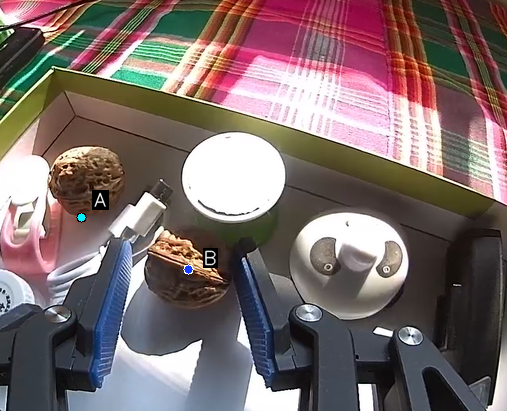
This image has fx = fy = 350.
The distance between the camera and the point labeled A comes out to 13.5 cm.
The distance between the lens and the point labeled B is 10.7 cm.
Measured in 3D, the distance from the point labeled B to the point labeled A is 6.1 cm.
